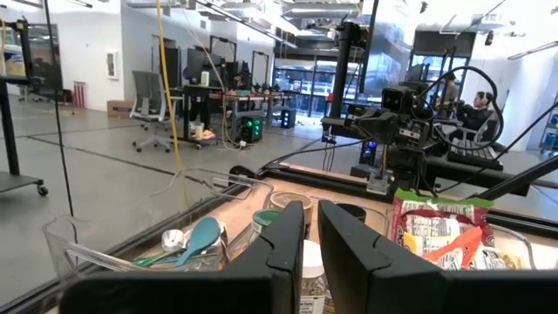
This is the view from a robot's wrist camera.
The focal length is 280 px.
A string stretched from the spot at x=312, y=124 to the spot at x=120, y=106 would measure 392.9 cm.
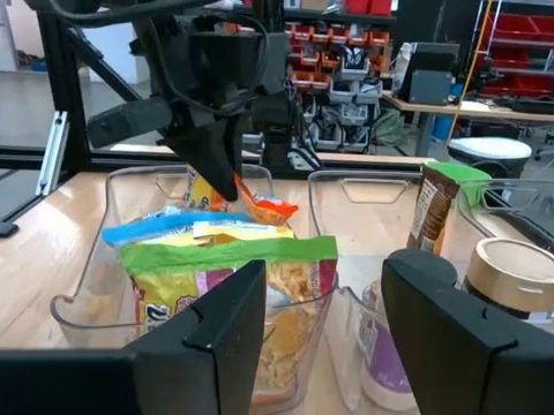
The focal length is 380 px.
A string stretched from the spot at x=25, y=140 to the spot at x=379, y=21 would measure 277.8 cm.
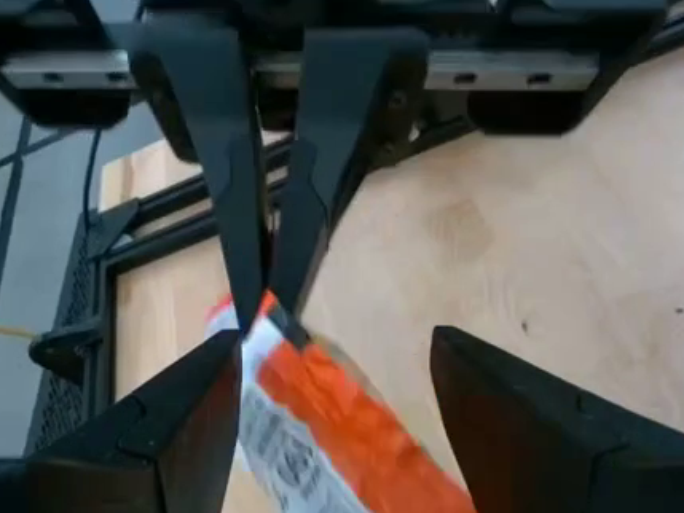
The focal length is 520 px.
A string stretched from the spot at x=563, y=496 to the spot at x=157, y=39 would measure 12.4 cm.
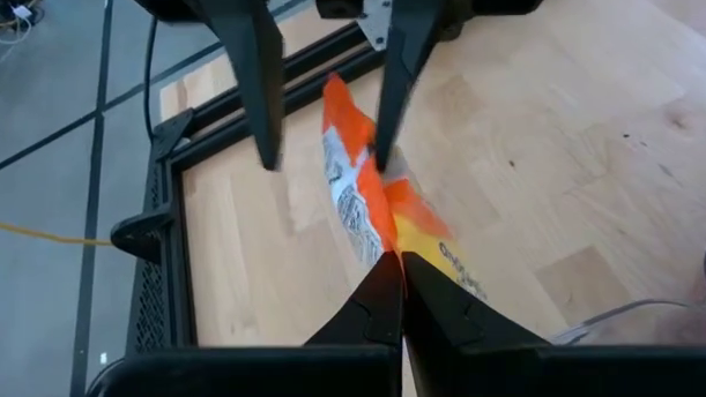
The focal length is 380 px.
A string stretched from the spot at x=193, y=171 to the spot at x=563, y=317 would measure 41.3 cm.
